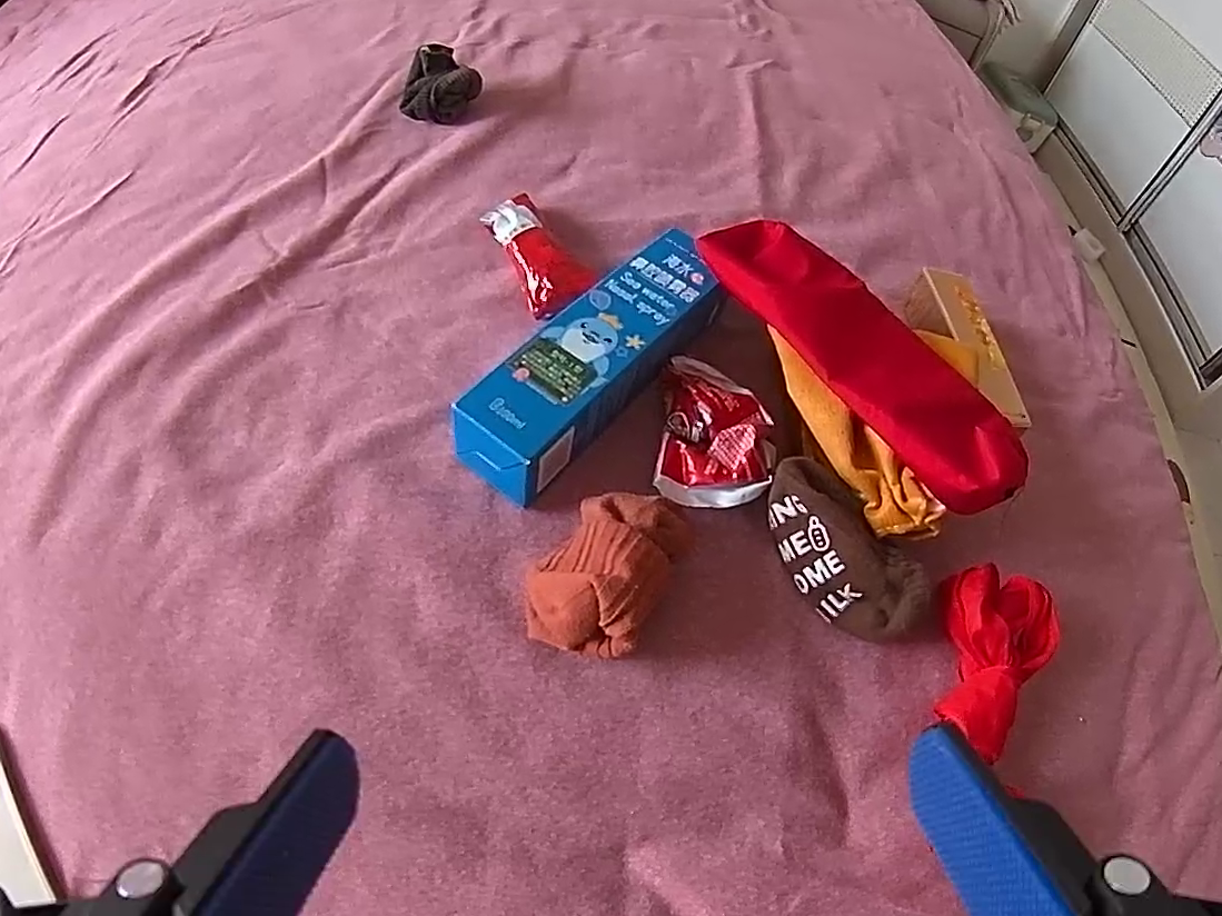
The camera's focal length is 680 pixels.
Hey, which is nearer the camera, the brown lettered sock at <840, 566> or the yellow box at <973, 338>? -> the brown lettered sock
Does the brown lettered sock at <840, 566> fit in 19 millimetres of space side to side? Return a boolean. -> false
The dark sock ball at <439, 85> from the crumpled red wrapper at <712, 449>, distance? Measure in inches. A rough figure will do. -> 14 inches
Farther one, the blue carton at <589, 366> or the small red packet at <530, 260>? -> the small red packet
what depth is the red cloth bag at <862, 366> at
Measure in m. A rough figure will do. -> 0.29 metres
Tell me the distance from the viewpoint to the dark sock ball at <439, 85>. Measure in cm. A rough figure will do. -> 40 centimetres
